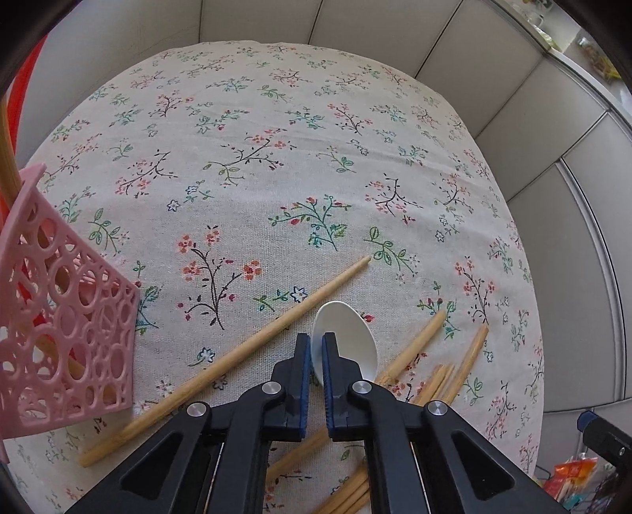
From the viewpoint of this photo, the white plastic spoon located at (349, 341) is 5 in away.
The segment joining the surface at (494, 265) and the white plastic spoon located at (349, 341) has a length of 7 in.
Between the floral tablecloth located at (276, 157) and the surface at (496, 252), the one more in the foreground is the floral tablecloth located at (276, 157).
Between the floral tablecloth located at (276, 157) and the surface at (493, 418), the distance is 11 in.
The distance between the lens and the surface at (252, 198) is 6 in.
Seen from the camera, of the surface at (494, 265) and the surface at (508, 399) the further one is the surface at (494, 265).
